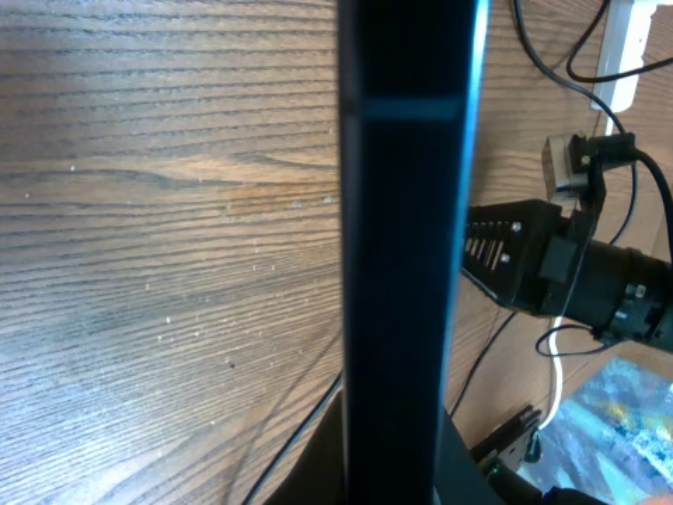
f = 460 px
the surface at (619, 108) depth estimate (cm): 47
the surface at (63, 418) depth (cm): 23
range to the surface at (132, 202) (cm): 22
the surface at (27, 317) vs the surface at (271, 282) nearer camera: surface at (27, 317)
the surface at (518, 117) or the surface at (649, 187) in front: surface at (518, 117)
